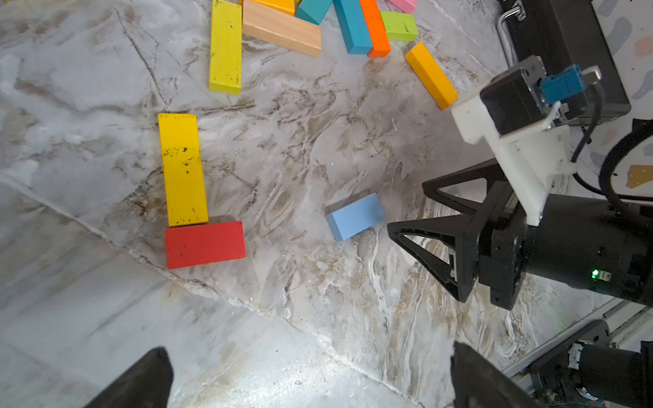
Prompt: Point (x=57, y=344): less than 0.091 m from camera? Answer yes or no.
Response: No

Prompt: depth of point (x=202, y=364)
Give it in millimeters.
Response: 217

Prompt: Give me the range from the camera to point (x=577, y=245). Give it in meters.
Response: 0.191

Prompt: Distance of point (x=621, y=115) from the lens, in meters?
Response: 0.575

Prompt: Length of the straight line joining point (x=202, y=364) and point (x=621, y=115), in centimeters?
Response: 80.0

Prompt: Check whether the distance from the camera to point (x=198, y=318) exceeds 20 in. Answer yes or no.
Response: No

